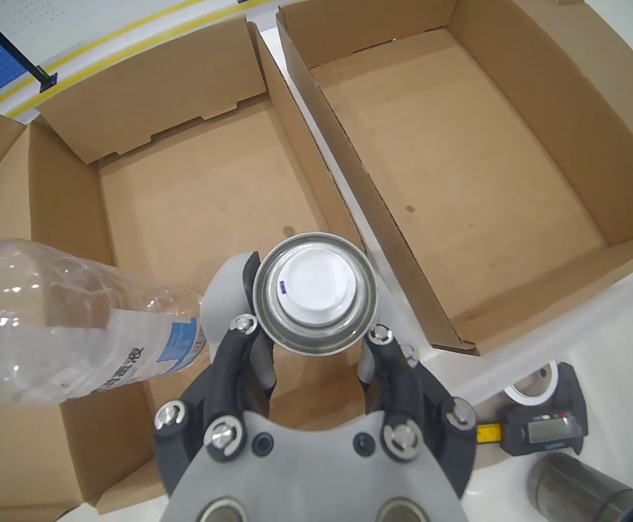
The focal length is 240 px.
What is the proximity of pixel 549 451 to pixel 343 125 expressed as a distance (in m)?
0.342

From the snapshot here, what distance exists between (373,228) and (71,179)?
282mm

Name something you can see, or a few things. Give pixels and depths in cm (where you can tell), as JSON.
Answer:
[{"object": "digital caliper", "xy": [540, 428], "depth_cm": 16.1}, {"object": "white ring", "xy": [532, 386]}, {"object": "dark metal cylinder", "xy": [577, 486]}, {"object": "clear plastic bottle", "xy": [70, 319]}, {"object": "silver metal can", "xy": [315, 291], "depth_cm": 9.2}]

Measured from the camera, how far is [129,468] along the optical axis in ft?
0.494

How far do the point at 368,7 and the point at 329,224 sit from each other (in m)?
0.228

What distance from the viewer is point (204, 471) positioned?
2.02 inches

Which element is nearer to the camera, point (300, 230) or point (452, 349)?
point (452, 349)

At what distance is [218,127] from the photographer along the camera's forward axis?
0.827 ft

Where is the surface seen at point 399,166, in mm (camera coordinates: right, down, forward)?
(80, -91, 236)

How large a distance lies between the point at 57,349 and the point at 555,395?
305 millimetres

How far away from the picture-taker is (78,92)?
0.189 meters

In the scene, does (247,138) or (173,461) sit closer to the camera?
(173,461)

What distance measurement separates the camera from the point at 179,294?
6.28 inches

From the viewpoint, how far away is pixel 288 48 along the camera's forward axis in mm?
210

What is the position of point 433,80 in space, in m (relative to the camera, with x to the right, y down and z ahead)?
(0.127, -0.197, 0.262)

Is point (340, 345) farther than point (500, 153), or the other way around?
point (500, 153)

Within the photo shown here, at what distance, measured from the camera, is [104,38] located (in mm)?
1463

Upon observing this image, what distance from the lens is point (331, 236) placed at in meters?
0.104
